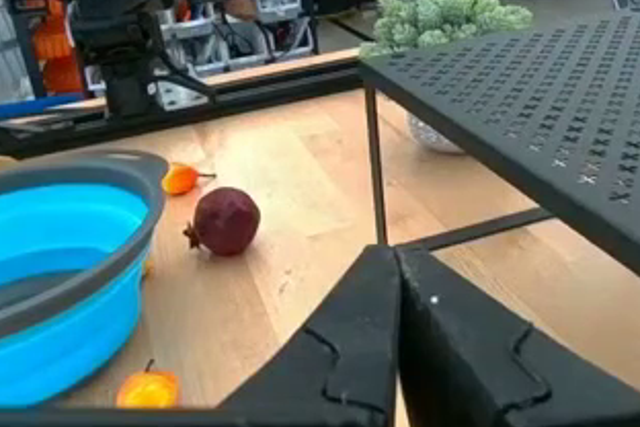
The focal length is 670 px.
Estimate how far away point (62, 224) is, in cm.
40.6
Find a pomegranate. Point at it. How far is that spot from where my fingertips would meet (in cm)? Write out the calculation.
Where the fingertips would meet: pixel (390, 274), depth: about 10.9 cm
Pomegranate: pixel (224, 226), depth: about 39.8 cm
Ahead = object depth - fingertip depth = 39.8 - 10.9 = 28.9 cm
Right of the fingertips: about -7.1 cm
Down from the fingertips: about 2.1 cm
Distance = sqrt(ahead^2 + right^2 + down^2) = sqrt(28.9^2 + (-7.1)^2 + 2.1^2) = 29.8 cm
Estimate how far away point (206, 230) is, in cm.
40.1
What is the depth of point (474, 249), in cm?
38.8
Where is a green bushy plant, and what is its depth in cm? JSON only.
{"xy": [442, 13], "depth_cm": 53.1}
